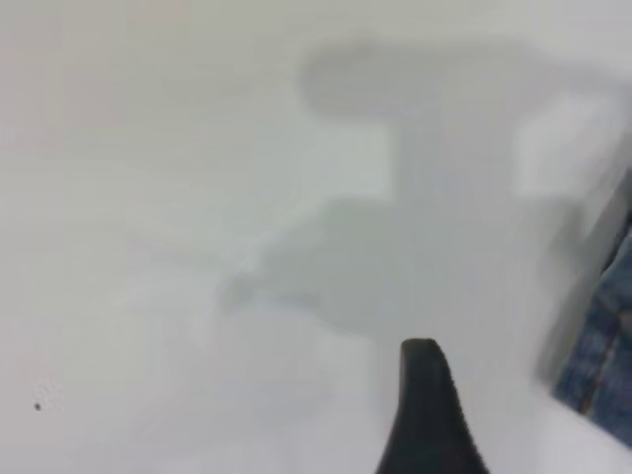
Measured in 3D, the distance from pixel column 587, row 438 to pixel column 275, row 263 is 144 millimetres.
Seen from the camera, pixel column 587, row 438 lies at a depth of 245 millimetres.
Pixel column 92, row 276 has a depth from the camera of 256 millimetres.
